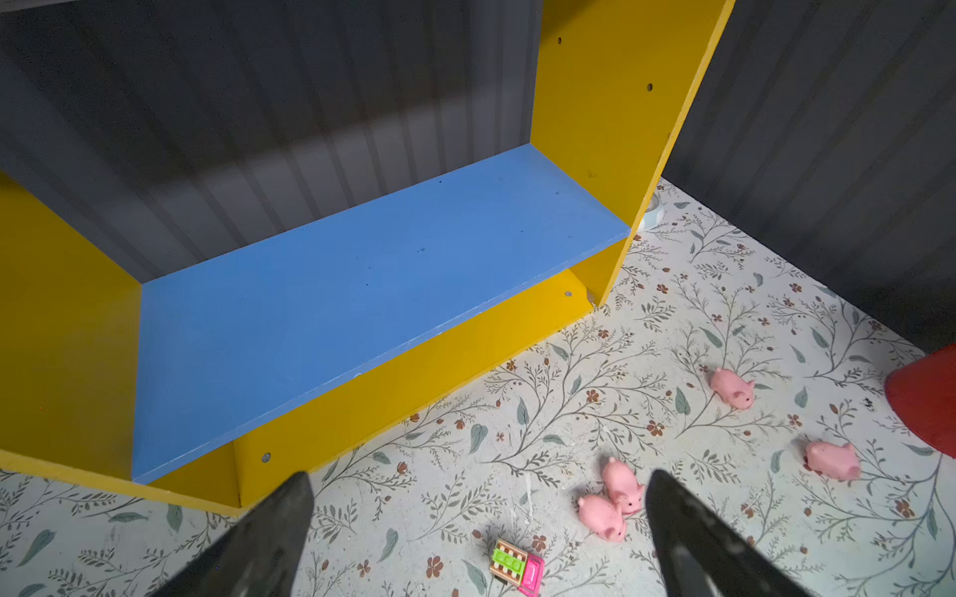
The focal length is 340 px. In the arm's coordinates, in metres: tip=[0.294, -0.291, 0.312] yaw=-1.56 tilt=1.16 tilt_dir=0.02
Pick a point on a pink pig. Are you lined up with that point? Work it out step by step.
Pink pig: pixel (625, 492)
Spot straight below the gripper: (487, 565)
Error right in the picture ≈ 0.141 m
Error up in the picture ≈ 0.051 m
Picture right, in the arm's axes = (cos(yaw), sin(yaw)) = (cos(-1.56), sin(-1.56)) = (0.011, -1.000)
Picture up, in the arm's axes = (-sin(yaw), cos(yaw)) = (1.000, 0.011)
Move = error right × picture right + error up × picture up = 0.141 × (0.011, -1.000) + 0.051 × (1.000, 0.011) = (0.053, -0.140) m
Goal = tip + move = (0.294, -0.291) + (0.053, -0.140) = (0.347, -0.431) m
Distance to move = √(0.053² + (-0.140)²) = 0.150 m
Lined up (within 0.02 m)? 0.150 ≥ 0.02, so no
